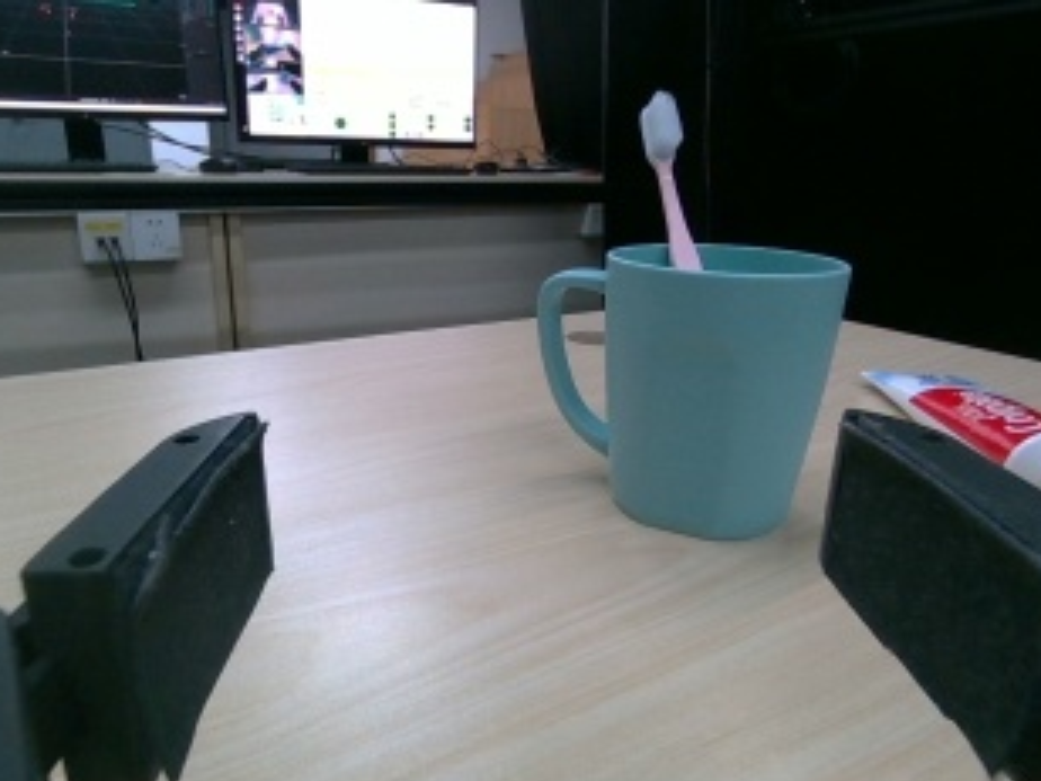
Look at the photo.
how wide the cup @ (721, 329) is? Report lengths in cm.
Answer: Probably around 10.9 cm.
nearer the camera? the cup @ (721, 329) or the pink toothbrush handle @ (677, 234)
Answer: The cup sits closer.
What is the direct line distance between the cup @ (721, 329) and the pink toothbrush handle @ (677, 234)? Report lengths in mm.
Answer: Just about 81 mm.
